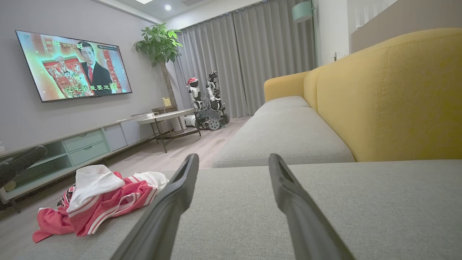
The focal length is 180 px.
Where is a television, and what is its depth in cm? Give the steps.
Pixel: (74, 65)
Edge pixels: (71, 38), (77, 98)
Span in the image = √((77 − 71)² + (98 − 38)²) = 60 px
Actual span ≈ 72.9 cm
Distance from the camera = focal length × actual span ÷ span in the image = 180 × 72.9 ÷ 60 = 218.7 cm
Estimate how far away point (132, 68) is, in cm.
293.1
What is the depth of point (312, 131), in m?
0.819
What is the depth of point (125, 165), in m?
2.106
